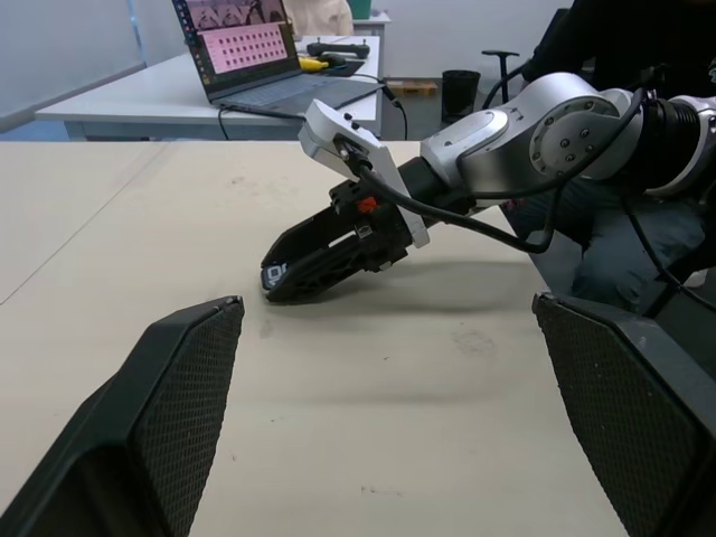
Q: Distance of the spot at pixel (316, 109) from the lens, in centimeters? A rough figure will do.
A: about 25 cm
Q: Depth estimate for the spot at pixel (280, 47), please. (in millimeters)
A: about 1008 mm
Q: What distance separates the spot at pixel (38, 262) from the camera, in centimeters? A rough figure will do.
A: about 36 cm
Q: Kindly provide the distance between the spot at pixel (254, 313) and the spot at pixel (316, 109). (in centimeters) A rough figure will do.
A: about 14 cm
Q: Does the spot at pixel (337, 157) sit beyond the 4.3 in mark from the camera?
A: yep
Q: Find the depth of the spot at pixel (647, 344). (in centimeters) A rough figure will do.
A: about 7 cm
